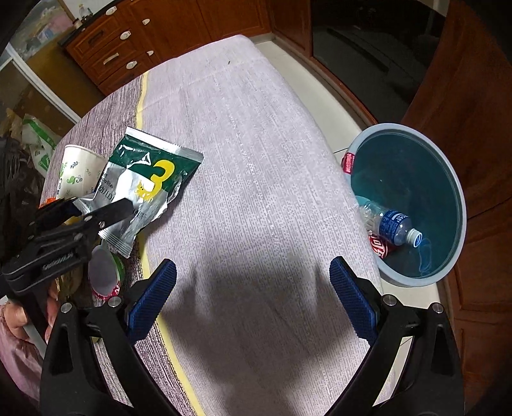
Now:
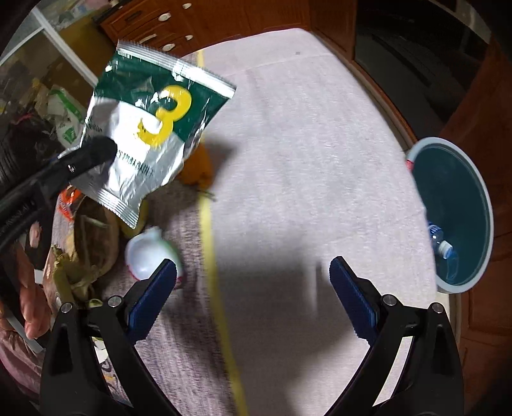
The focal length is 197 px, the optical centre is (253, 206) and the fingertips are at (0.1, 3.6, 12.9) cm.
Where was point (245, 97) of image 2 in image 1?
[176, 117]
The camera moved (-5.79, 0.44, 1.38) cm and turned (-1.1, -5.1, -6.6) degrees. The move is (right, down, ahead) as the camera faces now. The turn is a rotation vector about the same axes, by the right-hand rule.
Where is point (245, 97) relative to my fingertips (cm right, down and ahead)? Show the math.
Match in image 1: (176, 117)
Lens distortion: too large to triangulate
Depth ≈ 21.7 cm
Right of the camera ≈ -0.9 cm
Down from the camera ≈ -13.6 cm
Offset = (right, down, depth) - fingertips = (-0.9, -13.6, 21.7) - (0.1, 3.6, 12.9) = (-1.0, -17.2, 8.8) cm
Would closing now pinch that exact spot? no
